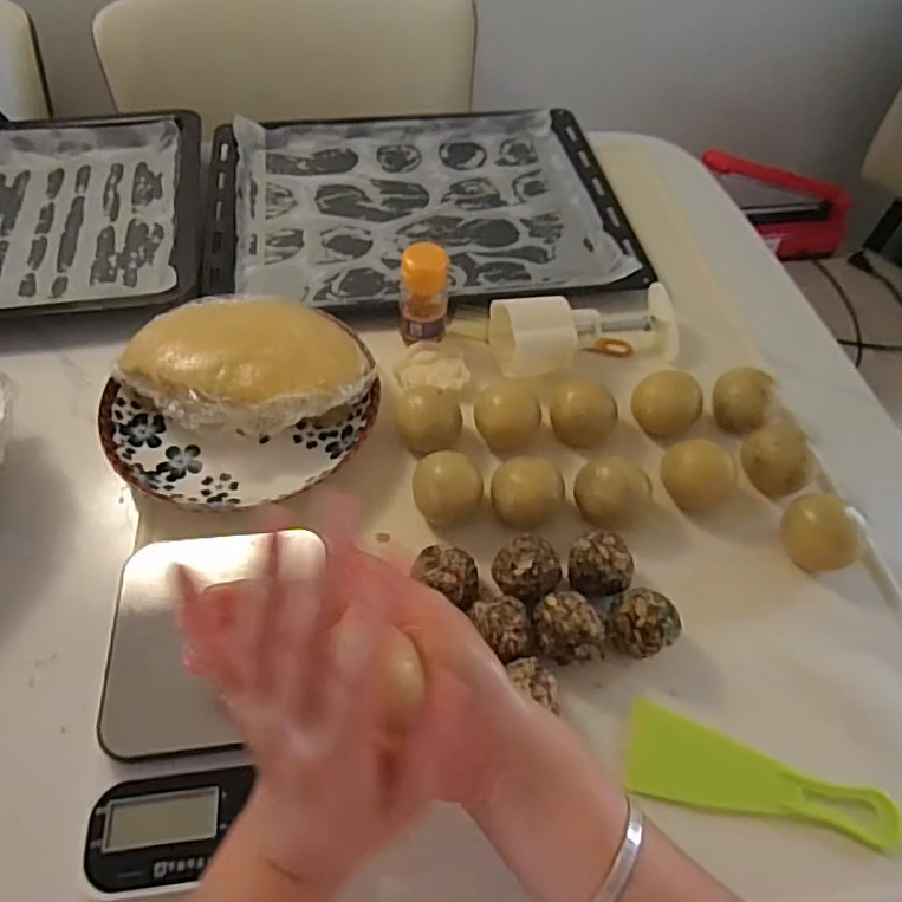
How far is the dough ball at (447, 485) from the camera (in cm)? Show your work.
Edge pixels: (447, 450), (447, 529)
True size ≈ 5.3 cm
Apparent size = 529 - 450 = 79 px
Focal length ≈ 700 px
Depth = focal length * true size / apparent size = 700 * 5.3 / 79 = 47.0 cm
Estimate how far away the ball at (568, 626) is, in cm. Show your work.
Edge pixels: (533, 627), (604, 627)
True size ≈ 4.2 cm
Apparent size = 604 - 533 = 71 px
Depth = focal length * true size / apparent size = 700 * 4.2 / 71 = 41.4 cm
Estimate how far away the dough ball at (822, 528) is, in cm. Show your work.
Edge pixels: (780, 532), (862, 532)
True size ≈ 5.5 cm
Apparent size = 862 - 780 = 82 px
Depth = focal length * true size / apparent size = 700 * 5.5 / 82 = 47.0 cm
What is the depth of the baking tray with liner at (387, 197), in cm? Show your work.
Edge pixels: (203, 257), (639, 243)
True size ≈ 43.6 cm
Apparent size = sqrt((639 - 203)^2 + (257 - 243)^2) = 436 px
Depth = focal length * true size / apparent size = 700 * 43.6 / 436 = 70.0 cm
